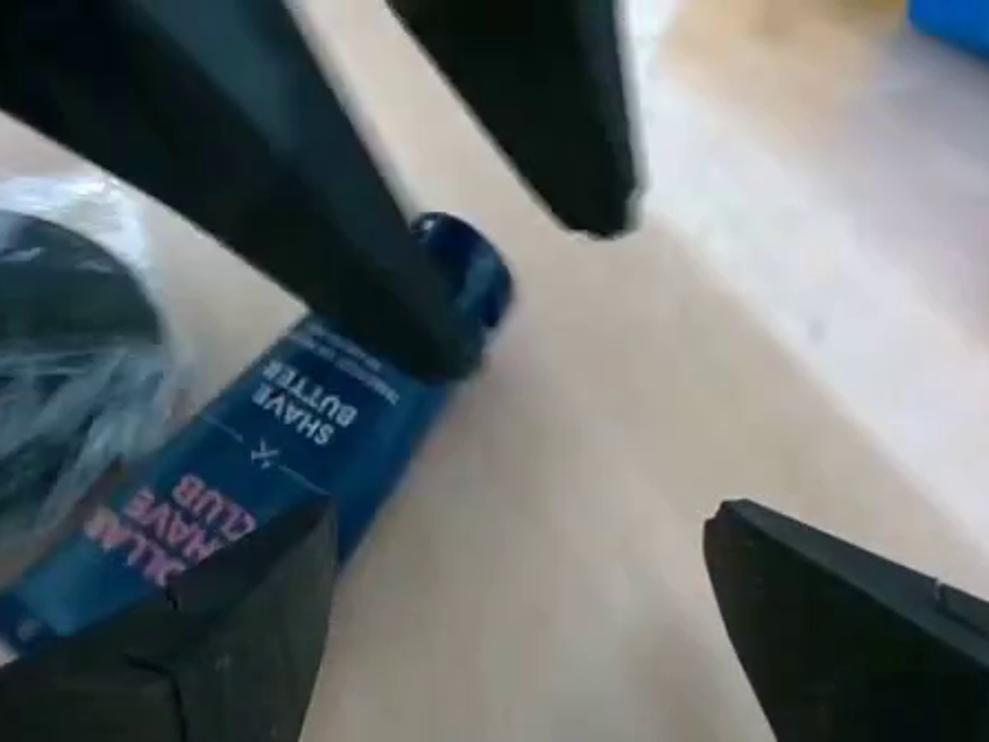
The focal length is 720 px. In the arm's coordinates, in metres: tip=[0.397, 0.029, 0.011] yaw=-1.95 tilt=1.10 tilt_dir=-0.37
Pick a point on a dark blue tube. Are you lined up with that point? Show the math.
Dark blue tube: pixel (259, 478)
Spot straight below the gripper: (513, 574)
Gap right in the picture ≈ -0.041 m
Gap up in the picture ≈ 0.007 m
Picture right, in the arm's axes = (cos(yaw), sin(yaw)) = (cos(-1.95), sin(-1.95)) = (-0.370, -0.929)
Picture up, in the arm's axes = (-sin(yaw), cos(yaw)) = (0.929, -0.370)
Move = gap right · picture right + gap up · picture up = -0.041 · (-0.370, -0.929) + 0.007 · (0.929, -0.370) = (0.022, 0.035) m
Target = tip + move = (0.397, 0.029) + (0.022, 0.035) = (0.419, 0.064) m
Length of the move = √(0.022² + 0.035²) = 0.041 m
Lined up (within 0.02 m)? 0.041 ≥ 0.02, so no
